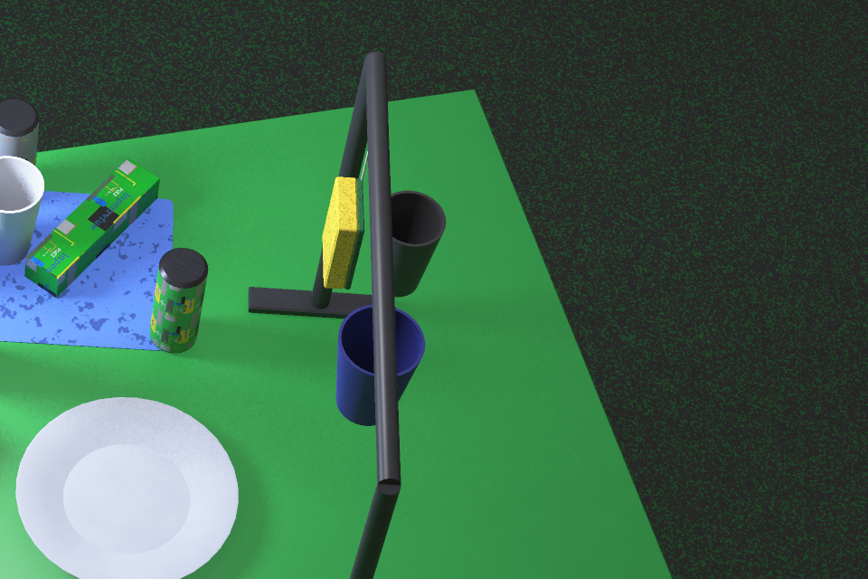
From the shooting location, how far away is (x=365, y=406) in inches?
97.48

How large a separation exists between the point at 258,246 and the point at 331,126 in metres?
0.204

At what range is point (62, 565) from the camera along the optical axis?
2.712 metres

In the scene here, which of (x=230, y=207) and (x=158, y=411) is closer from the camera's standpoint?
(x=158, y=411)

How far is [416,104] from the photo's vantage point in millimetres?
3172

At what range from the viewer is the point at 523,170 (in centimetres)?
408.0

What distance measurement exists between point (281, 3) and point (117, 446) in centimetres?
151.0

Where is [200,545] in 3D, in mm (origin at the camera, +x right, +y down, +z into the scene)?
(-245, 269, 2759)

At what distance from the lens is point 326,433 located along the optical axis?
2882mm

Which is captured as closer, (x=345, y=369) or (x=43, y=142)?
(x=345, y=369)

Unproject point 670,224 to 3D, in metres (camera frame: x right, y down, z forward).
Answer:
(0.365, -0.100, 4.067)

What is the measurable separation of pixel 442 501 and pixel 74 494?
1.302ft

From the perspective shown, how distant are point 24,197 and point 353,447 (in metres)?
0.460

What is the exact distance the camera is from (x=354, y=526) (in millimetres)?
2820

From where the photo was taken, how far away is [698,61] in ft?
14.017

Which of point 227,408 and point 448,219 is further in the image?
point 448,219

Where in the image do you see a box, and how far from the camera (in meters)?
[91, 228], 2.938 meters

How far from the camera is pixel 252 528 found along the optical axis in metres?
2.798
